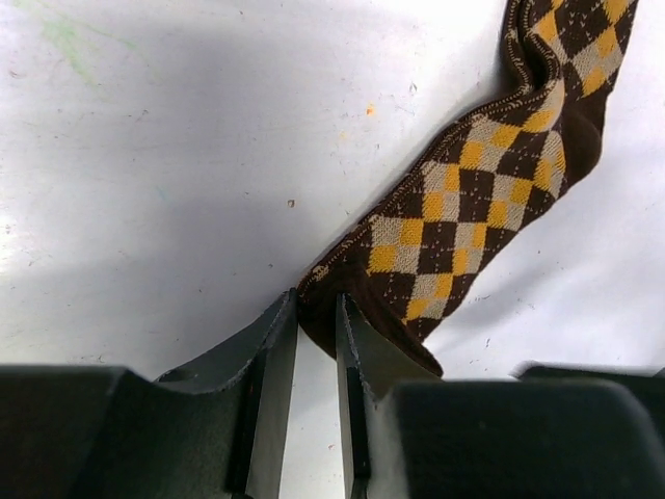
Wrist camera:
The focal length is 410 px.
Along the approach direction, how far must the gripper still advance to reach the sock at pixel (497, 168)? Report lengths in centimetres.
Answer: roughly 6 cm
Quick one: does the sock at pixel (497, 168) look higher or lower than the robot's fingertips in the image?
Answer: higher
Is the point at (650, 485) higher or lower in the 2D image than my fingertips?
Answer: lower
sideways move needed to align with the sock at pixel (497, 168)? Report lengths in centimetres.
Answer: 8 cm to the right
